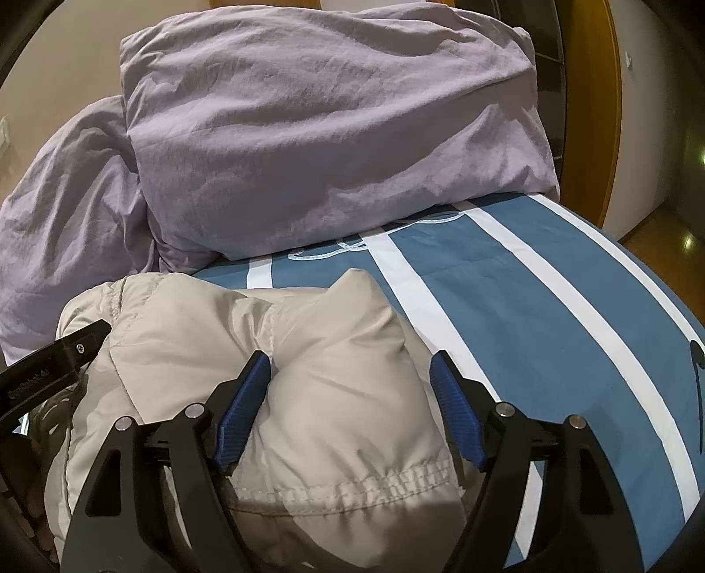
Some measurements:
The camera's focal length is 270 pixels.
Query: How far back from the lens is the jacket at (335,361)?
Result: 10.3 cm
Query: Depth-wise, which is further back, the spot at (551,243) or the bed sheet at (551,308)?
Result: The spot at (551,243)
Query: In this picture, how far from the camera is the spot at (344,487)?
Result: 6.9 cm
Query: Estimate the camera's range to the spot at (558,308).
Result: 17.6 cm
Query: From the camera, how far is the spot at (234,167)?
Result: 23.6 cm
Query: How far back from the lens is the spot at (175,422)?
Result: 6.4 cm
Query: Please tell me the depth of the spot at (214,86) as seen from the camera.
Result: 20.0 cm
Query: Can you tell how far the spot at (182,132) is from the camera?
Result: 20.8 cm
